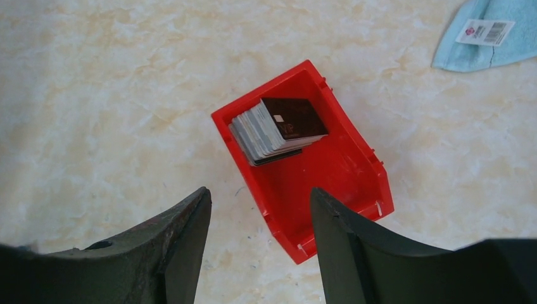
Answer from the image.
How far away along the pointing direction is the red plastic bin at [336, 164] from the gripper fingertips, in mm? Approximately 125 mm.
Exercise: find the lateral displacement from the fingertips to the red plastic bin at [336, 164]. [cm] Right by 8.7 cm.
